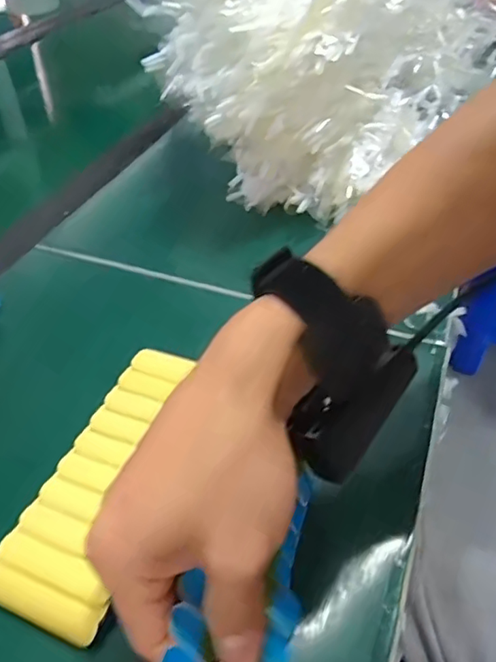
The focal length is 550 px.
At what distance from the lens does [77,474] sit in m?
0.300

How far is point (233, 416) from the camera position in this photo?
19.8 centimetres

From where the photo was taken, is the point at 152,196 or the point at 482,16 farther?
the point at 482,16

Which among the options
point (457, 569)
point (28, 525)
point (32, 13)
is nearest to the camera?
point (28, 525)

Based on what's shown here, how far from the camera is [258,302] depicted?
211 mm

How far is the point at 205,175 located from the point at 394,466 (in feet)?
1.149

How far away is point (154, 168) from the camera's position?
555 millimetres

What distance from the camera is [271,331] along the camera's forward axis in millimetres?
202

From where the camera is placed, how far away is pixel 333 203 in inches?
17.39

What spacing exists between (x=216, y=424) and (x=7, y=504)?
0.239 metres

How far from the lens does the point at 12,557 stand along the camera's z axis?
0.271 m

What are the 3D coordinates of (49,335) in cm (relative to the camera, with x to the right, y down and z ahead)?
(-14.2, 0.2, 39.0)

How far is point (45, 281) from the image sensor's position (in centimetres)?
41.5

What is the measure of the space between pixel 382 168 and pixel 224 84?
0.478 ft

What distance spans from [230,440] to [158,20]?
1.445 ft

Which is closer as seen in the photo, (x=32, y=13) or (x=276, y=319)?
(x=276, y=319)

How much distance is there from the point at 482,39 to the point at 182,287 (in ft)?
1.789

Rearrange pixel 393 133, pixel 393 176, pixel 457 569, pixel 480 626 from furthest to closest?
pixel 457 569
pixel 480 626
pixel 393 133
pixel 393 176

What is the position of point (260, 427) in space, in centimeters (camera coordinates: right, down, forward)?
(0.4, 3.3, 19.9)

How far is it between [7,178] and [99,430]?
181.0 cm

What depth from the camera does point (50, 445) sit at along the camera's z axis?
0.387 m

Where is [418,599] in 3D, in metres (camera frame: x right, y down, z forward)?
(0.162, 0.253, 0.556)
